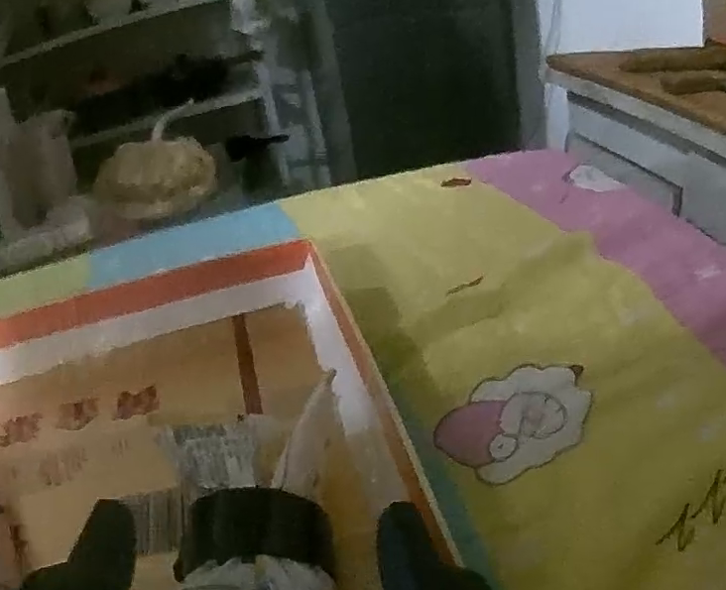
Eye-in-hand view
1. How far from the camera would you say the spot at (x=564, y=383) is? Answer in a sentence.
That's 21.7cm.
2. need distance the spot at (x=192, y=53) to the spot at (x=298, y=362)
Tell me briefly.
Straight line: 197.9cm.
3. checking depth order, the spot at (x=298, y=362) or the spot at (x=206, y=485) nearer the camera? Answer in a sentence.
The spot at (x=206, y=485) is in front.
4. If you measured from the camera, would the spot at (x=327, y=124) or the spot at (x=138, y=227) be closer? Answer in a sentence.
The spot at (x=138, y=227) is closest.
